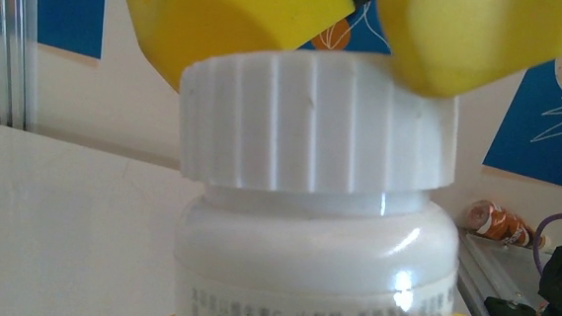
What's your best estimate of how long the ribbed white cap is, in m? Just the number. 0.046
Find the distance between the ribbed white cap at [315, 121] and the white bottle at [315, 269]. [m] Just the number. 0.020
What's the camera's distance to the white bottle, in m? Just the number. 0.053
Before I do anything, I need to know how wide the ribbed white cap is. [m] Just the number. 0.019
